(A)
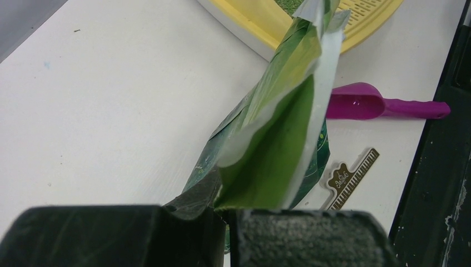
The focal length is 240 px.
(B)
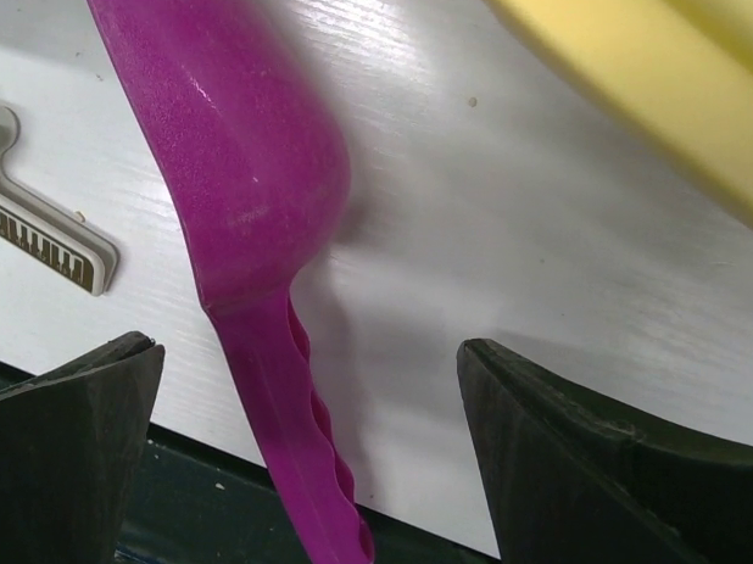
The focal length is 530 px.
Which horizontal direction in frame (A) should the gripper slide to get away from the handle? Left.
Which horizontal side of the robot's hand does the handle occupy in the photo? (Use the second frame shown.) Left.
